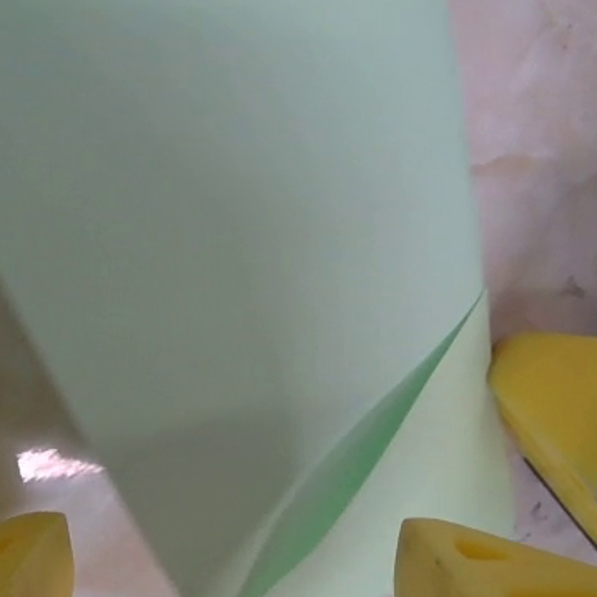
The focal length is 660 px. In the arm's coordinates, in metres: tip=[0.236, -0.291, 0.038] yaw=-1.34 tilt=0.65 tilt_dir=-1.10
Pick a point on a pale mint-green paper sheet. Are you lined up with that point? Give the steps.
Pale mint-green paper sheet: pixel (187, 107)
Spot straight below the gripper: (149, 470)
Offset right in the picture ≈ 0.009 m
Offset up in the picture ≈ 0.060 m
Picture right, in the arm's axes = (cos(yaw), sin(yaw)) = (cos(-1.34), sin(-1.34)) = (0.229, -0.973)
Picture up, in the arm's axes = (-sin(yaw), cos(yaw)) = (0.973, 0.229)
Move = offset right × picture right + offset up × picture up = 0.009 × (0.229, -0.973) + 0.060 × (0.973, 0.229) = (0.060, 0.005) m
Target = tip + move = (0.236, -0.291) + (0.060, 0.005) = (0.296, -0.286) m
Length of the move = √(0.060² + 0.005²) = 0.060 m
Lined up (within 0.02 m)? 0.060 ≥ 0.02, so no
